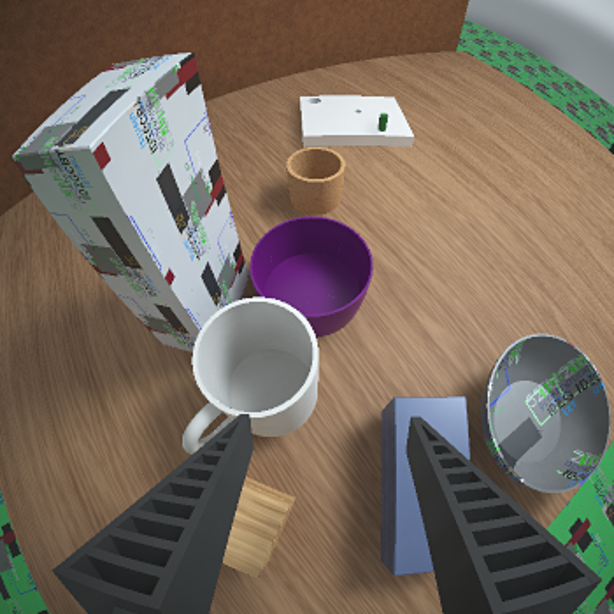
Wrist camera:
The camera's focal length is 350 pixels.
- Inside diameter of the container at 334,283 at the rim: 3.7 inches
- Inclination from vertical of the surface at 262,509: 90 deg
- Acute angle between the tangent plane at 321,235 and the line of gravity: 5 deg
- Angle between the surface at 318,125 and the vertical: 90 deg
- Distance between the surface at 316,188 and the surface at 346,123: 6.6 inches
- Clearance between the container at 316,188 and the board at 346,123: 2.8 inches
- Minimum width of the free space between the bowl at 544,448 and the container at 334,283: 4.5 inches
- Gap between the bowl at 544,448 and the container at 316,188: 8.6 inches
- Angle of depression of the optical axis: 61 deg
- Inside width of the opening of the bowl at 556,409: 4.9 inches
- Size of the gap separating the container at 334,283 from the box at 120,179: 0.5 inches
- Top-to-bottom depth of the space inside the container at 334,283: 1.8 inches
